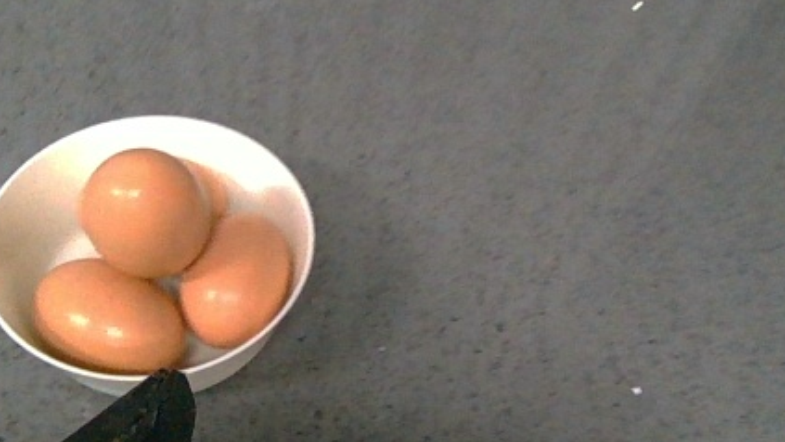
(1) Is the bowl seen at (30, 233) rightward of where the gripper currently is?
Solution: no
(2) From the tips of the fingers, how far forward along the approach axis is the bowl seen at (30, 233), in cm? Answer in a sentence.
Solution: Looking down the gripper's axis, the fingertips are behind the bowl seen at (30, 233) by 17.1 cm.
